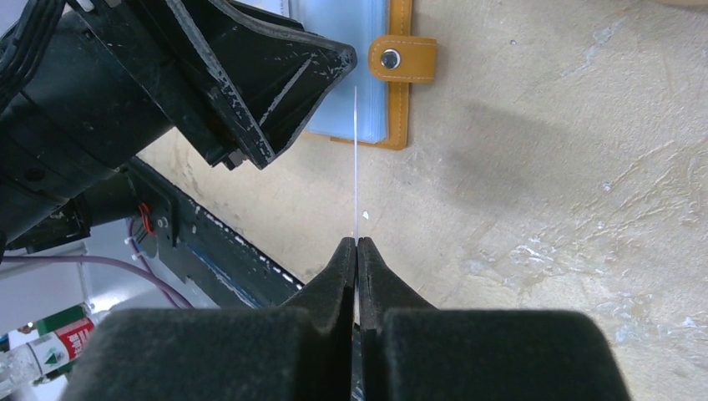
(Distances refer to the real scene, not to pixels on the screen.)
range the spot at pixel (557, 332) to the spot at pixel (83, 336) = 862 millimeters
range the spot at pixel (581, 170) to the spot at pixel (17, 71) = 232 millimeters
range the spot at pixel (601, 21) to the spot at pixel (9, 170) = 242 millimeters
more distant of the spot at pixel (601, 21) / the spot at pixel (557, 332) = The spot at pixel (601, 21)
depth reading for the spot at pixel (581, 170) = 169 millimeters
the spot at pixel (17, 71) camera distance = 128 millimeters
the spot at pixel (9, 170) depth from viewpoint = 135 millimeters
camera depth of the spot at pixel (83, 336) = 668 millimeters
